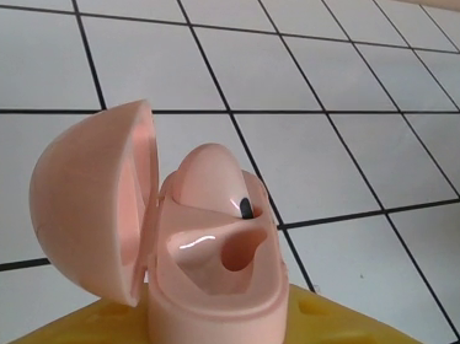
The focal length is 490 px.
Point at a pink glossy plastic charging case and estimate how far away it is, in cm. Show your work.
Pixel: (204, 240)
Edges: (60, 136), (283, 334)
Span in pixels = sqrt((283 - 60)**2 + (334 - 136)**2) = 298 px
True span ~ 4.4 cm
Distance = focal length * true span / span in pixels = 490 * 4.4 / 298 = 7.2 cm
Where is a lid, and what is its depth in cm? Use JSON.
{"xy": [95, 178], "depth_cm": 6.6}
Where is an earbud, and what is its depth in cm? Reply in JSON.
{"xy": [209, 178], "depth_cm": 8.5}
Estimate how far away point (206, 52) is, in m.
0.413
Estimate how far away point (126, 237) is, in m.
0.067
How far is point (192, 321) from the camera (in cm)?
6.2
